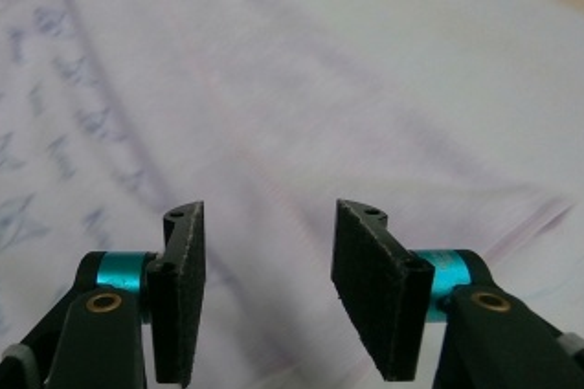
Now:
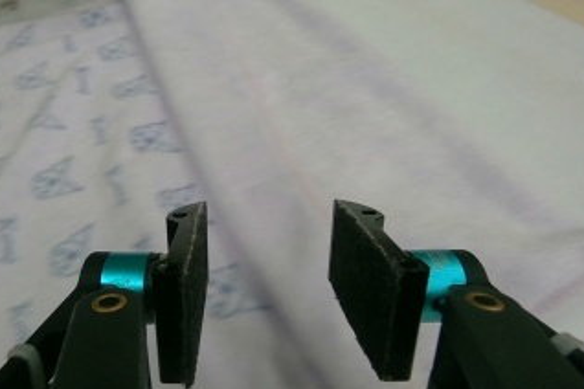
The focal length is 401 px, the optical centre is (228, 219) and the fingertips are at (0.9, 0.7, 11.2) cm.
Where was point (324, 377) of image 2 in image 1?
[285, 348]
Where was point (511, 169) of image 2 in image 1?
[455, 130]
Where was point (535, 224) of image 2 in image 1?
[479, 183]
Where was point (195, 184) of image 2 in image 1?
[143, 164]
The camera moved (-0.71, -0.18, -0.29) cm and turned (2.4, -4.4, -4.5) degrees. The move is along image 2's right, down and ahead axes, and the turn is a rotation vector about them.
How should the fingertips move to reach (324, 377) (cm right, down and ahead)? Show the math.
In image 1: (285, 348)
Lens distortion: small
With the camera's turn undone = (285, 348) rotated by (-2.4, 4.4, 4.5) degrees = (307, 374)
Shift in x = 307 - 324 = -17 px
Pixels from centre = 307 - 228 = 79 px
Depth = (focal length · move right - pixels from centre · move ahead) / shift = (401 · (-0.71) - 79 · (-0.29)) / (-17) = (-284.71 - (-22.91)) / (-17) = -261.8 / (-17) = 15.4 cm
Right of the camera = (x - centre x) · depth / focal length = (324 - 228) · 15.4 / 401 = 3.7 cm
Down from the camera = (y - centre y) · depth / focal length = (377 - 219) · 15.4 / 401 = 6.1 cm
From the fingertips = (right, down, depth) - fingertips = (3.7, 6.1, 15.4) - (0.9, 0.7, 11.2) = (2.8, 5.4, 4.2) cm
Would closing now pinch that exact spot? no
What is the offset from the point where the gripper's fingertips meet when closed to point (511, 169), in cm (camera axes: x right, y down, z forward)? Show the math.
In image 1: (455, 130)
Lens distortion: small
With the camera's turn undone = (455, 130) rotated by (-2.4, 4.4, 4.5) degrees = (502, 164)
Shift in x = 502 - 511 = -9 px, too small to triangulate
Depth by eye ≈ 19.7 cm
Right of the camera = (x - centre x) · depth / focal length = (511 - 228) · 19.7 / 401 = 13.9 cm
Down from the camera = (y - centre y) · depth / focal length = (169 - 219) · 19.7 / 401 = -2.5 cm
From the fingertips = (right, down, depth) - fingertips = (13.9, -2.5, 19.7) - (0.9, 0.7, 11.2) = (13.0, -3.2, 8.5) cm
Would closing now pinch that exact spot? no
